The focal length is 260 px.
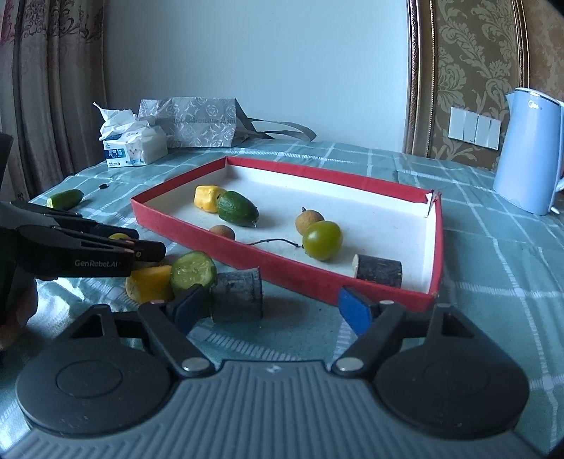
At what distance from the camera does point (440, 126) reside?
579 mm

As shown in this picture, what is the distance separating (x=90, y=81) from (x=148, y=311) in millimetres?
1283

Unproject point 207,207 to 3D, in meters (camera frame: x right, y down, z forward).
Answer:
(-0.076, -0.020, 0.301)

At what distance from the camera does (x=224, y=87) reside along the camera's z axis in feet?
2.664

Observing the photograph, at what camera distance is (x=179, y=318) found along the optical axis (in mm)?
93

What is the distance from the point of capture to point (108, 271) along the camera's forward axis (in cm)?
15.2

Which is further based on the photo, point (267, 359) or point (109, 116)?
point (109, 116)

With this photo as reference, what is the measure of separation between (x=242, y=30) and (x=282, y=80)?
9.25 inches

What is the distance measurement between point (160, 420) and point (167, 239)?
244mm

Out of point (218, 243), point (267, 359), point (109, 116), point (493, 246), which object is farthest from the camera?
point (109, 116)

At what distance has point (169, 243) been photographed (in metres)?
0.258

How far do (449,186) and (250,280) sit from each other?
1.368 ft

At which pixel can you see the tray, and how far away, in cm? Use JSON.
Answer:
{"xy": [197, 231], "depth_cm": 21.8}

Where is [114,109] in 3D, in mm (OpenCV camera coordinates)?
(-751, -550, 1002)

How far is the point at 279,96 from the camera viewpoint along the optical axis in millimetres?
768

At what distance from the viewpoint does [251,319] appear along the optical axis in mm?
158

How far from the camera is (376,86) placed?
64.9 cm

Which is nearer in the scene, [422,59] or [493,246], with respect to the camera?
[493,246]
